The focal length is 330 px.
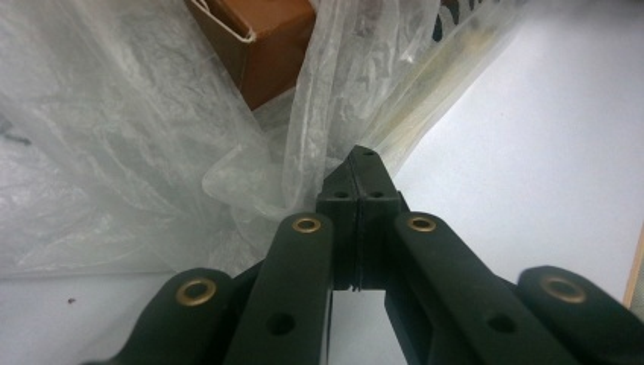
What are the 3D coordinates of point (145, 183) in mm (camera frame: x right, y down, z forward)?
(-54, 0, 100)

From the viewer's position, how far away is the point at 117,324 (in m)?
0.09

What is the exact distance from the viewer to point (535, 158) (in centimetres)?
15.9

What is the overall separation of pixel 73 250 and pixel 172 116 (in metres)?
0.05

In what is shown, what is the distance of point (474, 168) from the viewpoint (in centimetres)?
14.5

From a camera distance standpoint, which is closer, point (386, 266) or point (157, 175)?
point (386, 266)

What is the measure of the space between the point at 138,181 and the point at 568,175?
0.19 metres

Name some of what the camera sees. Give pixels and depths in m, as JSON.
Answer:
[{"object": "plastic bag", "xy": [138, 152], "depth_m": 0.100}]

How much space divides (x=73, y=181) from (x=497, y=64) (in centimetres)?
19.9

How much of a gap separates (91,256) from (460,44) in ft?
0.61

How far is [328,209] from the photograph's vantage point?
79mm

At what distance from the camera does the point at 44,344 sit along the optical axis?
79 mm

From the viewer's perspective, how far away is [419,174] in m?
0.13

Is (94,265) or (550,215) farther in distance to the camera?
(550,215)

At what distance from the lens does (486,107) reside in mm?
163

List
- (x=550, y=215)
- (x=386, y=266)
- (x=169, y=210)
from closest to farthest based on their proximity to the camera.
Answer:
(x=386, y=266) → (x=169, y=210) → (x=550, y=215)

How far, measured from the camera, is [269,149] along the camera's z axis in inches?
4.32

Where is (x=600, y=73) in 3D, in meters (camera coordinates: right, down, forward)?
(0.179, -0.070, 0.210)
